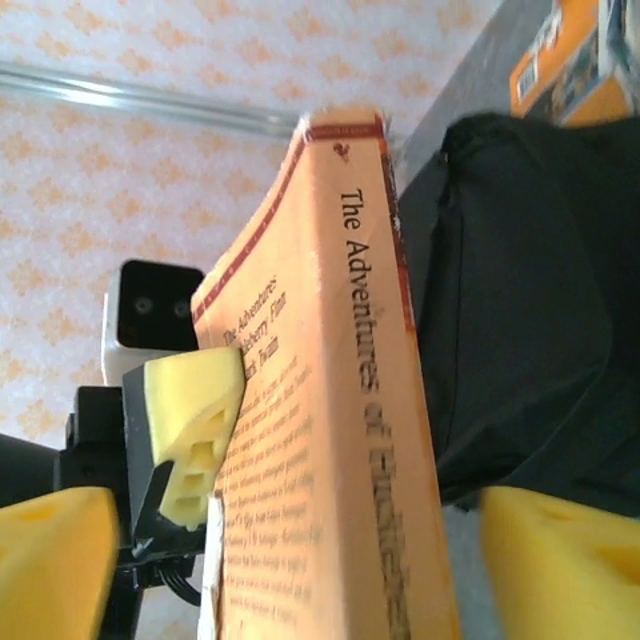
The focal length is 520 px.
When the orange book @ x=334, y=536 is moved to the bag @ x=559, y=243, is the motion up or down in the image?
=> up
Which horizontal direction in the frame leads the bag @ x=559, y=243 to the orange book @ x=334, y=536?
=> left
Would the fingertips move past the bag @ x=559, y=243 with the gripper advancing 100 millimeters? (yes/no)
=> no
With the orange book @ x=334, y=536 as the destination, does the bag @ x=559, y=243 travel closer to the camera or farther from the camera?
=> closer
